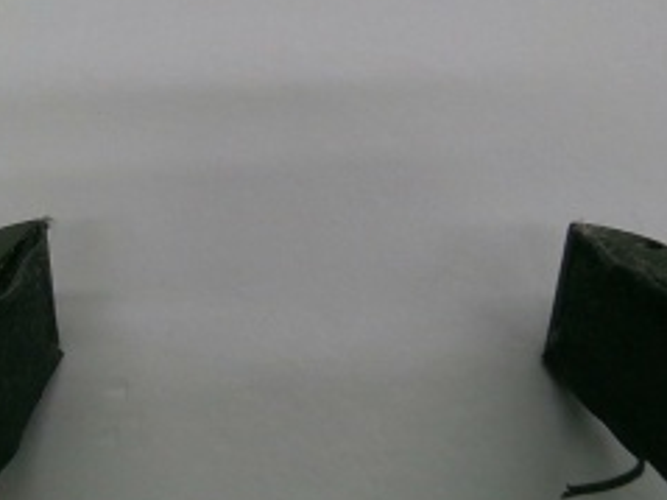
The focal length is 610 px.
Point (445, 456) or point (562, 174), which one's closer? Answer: Point (445, 456)
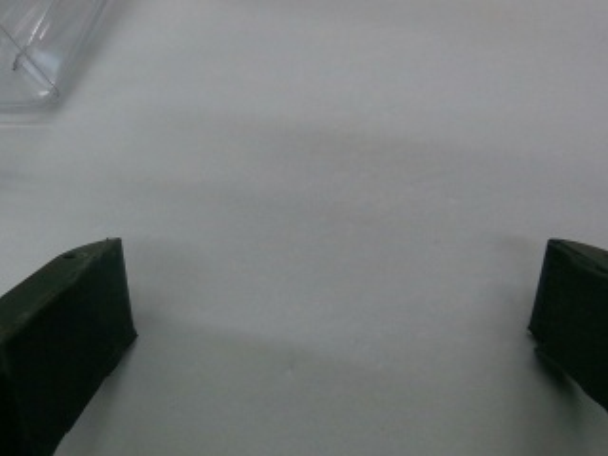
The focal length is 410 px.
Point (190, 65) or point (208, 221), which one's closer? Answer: Point (208, 221)
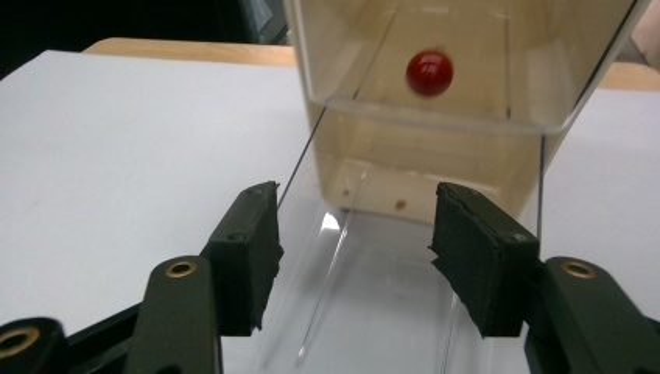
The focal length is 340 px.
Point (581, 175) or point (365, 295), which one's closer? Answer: Point (365, 295)
